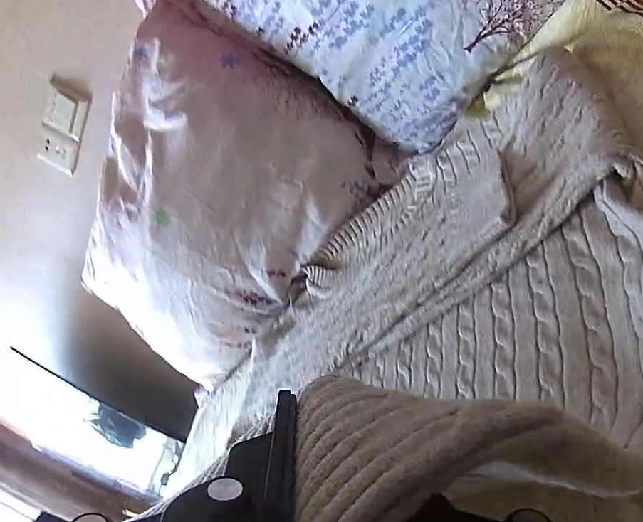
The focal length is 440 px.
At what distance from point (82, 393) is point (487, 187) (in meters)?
1.15

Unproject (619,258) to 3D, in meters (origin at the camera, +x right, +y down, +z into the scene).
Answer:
(0.134, -0.003, 0.164)

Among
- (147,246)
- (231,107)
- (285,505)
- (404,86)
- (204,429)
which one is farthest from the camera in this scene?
(204,429)

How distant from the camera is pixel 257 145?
46.8 centimetres

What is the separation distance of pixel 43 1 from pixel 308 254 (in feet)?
1.80

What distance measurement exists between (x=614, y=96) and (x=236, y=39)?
1.335 ft

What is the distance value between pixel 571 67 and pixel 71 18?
0.62 meters

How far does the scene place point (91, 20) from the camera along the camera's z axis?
1.600 feet

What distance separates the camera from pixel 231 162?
47.6 centimetres

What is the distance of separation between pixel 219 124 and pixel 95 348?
37.50 inches

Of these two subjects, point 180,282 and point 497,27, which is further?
point 180,282

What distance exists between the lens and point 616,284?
0.16m

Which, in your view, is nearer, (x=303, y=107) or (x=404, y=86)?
(x=404, y=86)

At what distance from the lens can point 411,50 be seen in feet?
1.20

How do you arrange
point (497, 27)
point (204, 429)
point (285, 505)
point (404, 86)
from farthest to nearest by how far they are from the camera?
point (204, 429), point (404, 86), point (497, 27), point (285, 505)

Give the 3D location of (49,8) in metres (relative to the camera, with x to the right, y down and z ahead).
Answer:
(-0.391, -0.380, 0.473)

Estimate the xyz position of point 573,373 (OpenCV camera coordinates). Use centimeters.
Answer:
(10.8, 4.6, 16.1)

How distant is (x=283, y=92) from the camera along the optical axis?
46.1 cm

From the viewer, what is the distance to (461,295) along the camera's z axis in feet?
0.86

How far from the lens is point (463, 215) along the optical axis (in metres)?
0.29

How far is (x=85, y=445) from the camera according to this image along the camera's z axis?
6.642ft

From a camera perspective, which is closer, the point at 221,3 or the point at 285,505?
the point at 285,505

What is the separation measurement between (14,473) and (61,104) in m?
3.31
